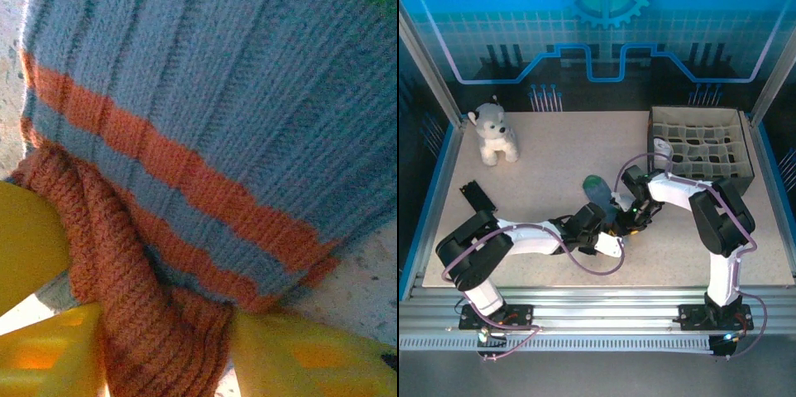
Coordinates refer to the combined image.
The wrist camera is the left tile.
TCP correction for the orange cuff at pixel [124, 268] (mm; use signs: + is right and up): -12, 21
